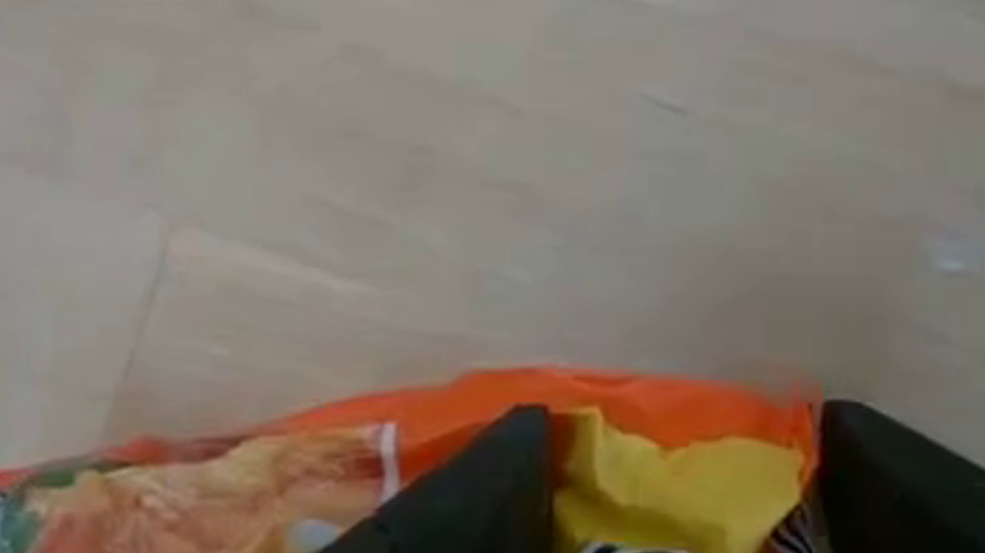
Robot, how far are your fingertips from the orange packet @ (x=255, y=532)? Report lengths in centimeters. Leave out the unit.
4.9

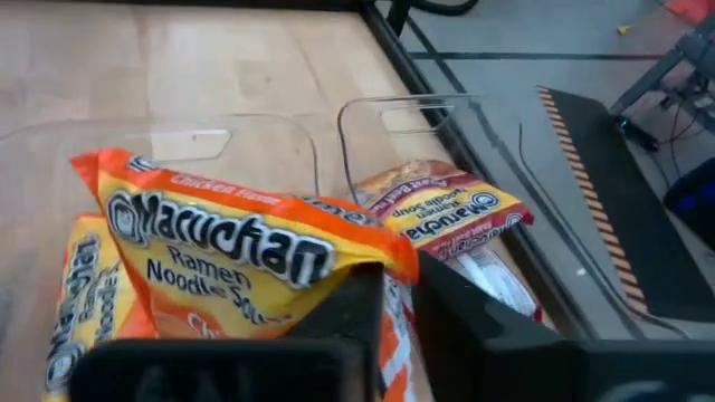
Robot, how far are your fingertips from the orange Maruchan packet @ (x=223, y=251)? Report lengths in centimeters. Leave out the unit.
4.9

